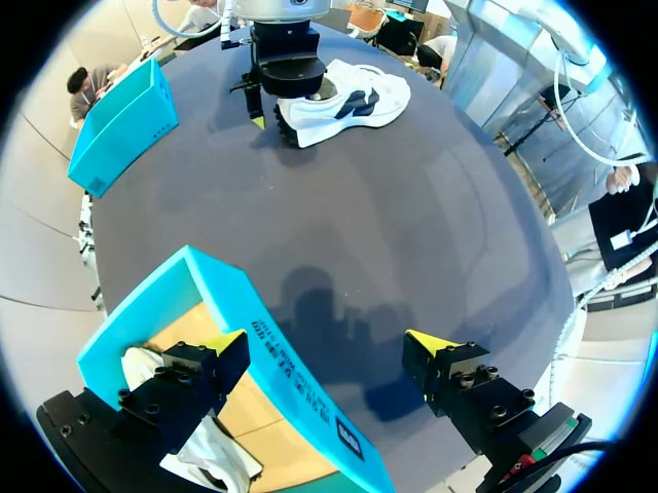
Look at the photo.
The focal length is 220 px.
viewer distance to the surface at (400, 158) (cm): 35.0
the surface at (341, 250) ↔ the surface at (348, 224) distance (cm): 4.0
the surface at (180, 289) to the surface at (475, 109) dist (cm): 102.8
farther of the surface at (180, 289) and the surface at (348, 224): surface at (348, 224)
distance from the surface at (312, 316) to the surface at (490, 142) (cm): 58.2
sensor-to-surface at (312, 316) distance (cm): 28.4
